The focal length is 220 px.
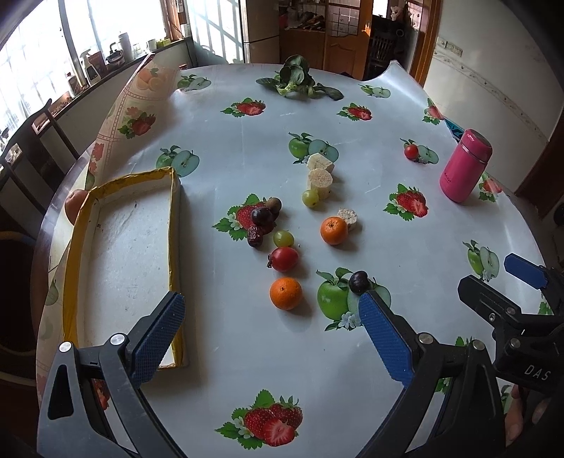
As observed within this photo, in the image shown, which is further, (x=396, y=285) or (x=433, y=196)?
(x=433, y=196)

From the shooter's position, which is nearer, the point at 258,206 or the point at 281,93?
the point at 258,206

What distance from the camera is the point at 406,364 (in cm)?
5.9

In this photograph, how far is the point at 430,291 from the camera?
22.3 centimetres

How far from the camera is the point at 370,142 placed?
15.14 inches

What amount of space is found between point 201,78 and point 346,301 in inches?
23.29

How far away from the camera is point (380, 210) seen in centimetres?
30.2

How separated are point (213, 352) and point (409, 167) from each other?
44.9 cm

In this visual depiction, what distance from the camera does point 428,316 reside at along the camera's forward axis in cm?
20.6

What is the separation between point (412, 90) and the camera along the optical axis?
1.376 feet

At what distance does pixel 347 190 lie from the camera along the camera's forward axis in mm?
327

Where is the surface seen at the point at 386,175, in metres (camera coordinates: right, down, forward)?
(0.206, -0.100, 0.341)

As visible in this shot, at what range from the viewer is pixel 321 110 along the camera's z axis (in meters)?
0.43

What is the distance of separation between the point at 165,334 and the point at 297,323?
0.17 meters

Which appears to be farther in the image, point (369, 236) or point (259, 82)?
point (259, 82)

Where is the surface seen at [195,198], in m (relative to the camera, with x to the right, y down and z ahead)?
(-0.120, -0.053, 0.329)

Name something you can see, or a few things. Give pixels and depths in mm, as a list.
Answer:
- table [247,352]: 210 mm

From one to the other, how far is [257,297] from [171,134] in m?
0.36
